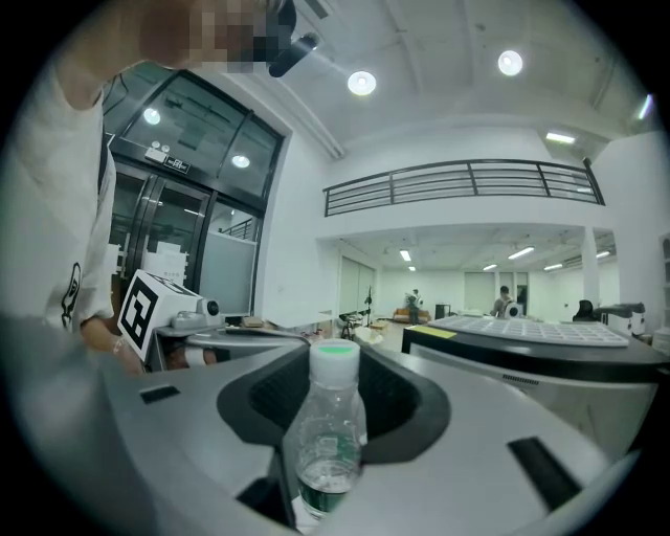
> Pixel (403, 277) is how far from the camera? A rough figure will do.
roughly 707 cm
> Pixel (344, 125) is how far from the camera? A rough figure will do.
roughly 296 cm
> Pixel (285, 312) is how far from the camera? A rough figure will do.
roughly 274 cm
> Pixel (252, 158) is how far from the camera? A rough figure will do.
roughly 237 cm
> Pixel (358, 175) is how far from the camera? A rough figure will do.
roughly 335 cm
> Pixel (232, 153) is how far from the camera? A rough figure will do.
roughly 202 cm
